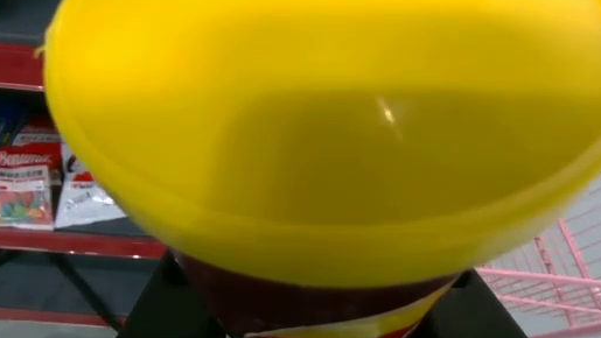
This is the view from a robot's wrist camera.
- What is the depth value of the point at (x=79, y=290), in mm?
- 974 millimeters
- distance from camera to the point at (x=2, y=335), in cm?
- 94.1 centimeters
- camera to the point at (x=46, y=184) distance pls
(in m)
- 0.675 meters
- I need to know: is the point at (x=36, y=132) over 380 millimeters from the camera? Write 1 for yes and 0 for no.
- 1
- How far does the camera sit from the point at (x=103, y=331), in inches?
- 38.7 inches
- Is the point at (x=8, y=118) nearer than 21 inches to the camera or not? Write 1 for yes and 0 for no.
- 0
